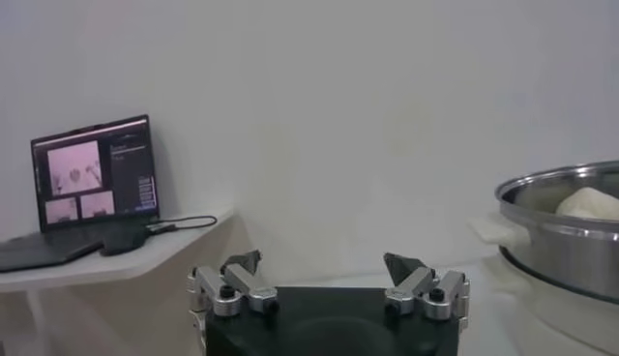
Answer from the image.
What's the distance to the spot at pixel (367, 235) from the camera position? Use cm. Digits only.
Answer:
73
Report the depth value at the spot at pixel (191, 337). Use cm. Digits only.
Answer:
87
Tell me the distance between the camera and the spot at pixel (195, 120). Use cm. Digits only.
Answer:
77
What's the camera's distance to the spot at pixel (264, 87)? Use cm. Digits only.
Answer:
73
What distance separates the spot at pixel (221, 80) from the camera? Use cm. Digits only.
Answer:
75
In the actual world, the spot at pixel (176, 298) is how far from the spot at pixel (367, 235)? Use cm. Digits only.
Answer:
54
